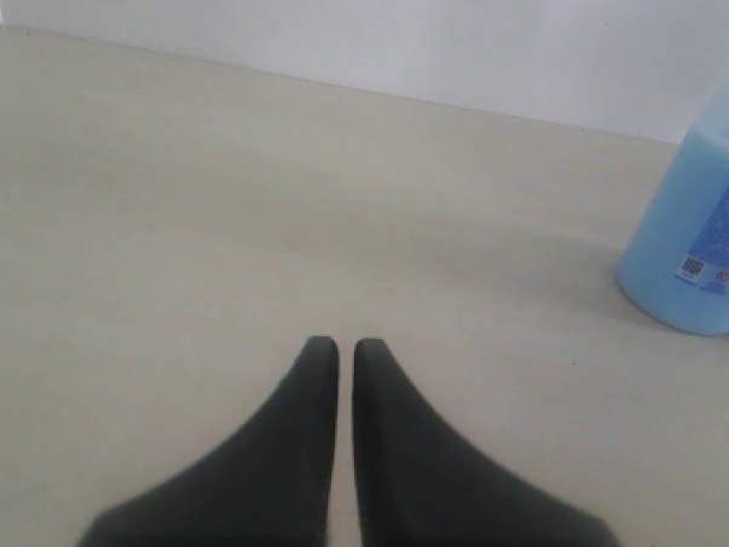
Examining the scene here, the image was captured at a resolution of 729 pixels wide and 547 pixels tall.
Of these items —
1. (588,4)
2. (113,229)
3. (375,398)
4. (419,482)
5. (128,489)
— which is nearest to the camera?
(419,482)

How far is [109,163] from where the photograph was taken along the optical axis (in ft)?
1.585

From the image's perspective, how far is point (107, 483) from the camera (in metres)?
0.274

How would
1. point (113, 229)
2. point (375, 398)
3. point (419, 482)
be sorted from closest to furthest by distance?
point (419, 482), point (375, 398), point (113, 229)

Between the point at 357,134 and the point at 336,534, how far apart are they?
0.405 meters

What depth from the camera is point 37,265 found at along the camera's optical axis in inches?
14.90

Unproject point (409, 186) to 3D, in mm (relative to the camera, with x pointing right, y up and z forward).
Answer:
(40, 78, 522)

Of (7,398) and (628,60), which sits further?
(628,60)

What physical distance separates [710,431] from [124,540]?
0.377 m

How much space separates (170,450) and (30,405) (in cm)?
7.6

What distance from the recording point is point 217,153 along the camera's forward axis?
520mm

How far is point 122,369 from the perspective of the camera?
1.067ft

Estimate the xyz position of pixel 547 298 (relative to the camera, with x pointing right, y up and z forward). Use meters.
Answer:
(0.130, -0.017, 0.425)

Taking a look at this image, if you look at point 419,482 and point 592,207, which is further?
point 592,207

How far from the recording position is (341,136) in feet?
1.895

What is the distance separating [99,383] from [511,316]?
0.840 feet

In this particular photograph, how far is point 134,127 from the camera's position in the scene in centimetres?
53.6

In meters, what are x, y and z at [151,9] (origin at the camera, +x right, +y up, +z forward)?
(-0.234, 0.290, 0.638)

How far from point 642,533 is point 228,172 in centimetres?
38.3

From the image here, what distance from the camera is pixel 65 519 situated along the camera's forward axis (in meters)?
0.259

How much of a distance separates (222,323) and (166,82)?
0.366m

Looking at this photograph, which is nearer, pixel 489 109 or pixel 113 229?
pixel 113 229

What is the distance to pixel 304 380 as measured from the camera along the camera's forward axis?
0.323 feet
